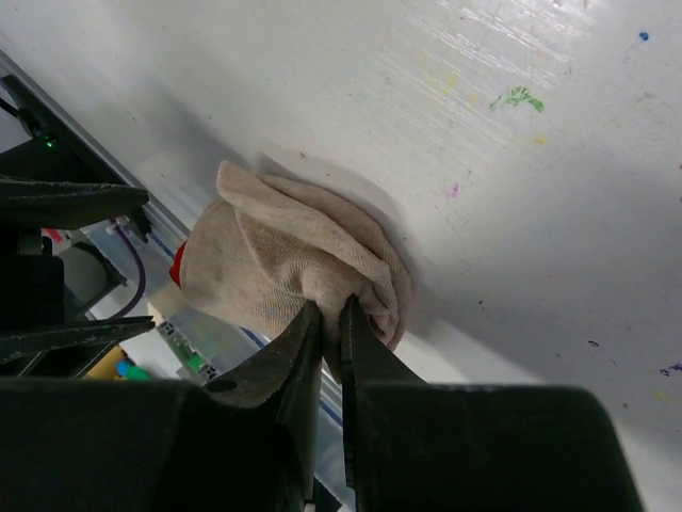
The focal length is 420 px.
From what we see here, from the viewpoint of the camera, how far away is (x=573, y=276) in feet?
0.312

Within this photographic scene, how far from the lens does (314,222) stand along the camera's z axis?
0.135 m

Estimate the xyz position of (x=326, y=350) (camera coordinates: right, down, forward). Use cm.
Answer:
(-0.8, 3.2, 13.9)

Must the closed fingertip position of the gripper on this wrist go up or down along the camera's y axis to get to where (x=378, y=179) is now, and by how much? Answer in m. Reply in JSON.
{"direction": "up", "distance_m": 0.040}

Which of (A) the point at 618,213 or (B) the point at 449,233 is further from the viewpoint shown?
(B) the point at 449,233

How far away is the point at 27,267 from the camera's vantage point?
0.189 meters

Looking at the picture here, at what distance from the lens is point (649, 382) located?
99 mm

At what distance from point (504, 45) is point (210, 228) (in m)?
0.122

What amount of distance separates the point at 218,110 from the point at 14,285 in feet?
0.401

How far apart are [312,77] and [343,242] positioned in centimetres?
4.9

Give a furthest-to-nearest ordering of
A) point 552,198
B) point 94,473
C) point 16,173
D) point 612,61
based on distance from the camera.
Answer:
point 16,173, point 552,198, point 612,61, point 94,473

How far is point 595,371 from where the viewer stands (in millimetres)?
109

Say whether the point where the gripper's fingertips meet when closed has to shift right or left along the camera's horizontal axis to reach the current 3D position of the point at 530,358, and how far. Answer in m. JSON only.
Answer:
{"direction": "right", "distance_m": 0.059}

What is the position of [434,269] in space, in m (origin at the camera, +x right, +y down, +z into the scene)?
(0.026, 0.005, 0.130)

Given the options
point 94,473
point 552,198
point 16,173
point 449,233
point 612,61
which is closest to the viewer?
point 94,473

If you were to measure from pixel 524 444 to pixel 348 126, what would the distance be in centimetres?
9.9

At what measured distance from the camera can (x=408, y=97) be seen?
96 mm

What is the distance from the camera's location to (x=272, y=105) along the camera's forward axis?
0.134 metres

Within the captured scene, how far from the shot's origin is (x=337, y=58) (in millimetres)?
103

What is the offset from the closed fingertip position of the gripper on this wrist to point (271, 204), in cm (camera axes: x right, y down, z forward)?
(-2.2, -3.5, -0.6)

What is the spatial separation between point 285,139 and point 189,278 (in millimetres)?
67

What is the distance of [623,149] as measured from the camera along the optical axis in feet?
0.234

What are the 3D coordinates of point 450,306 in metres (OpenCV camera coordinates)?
(0.033, 0.017, 0.136)

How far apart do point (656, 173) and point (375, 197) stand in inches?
2.85

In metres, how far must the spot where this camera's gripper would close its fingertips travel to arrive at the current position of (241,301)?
0.037

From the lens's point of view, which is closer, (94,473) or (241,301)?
(94,473)

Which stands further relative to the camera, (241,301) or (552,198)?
(241,301)
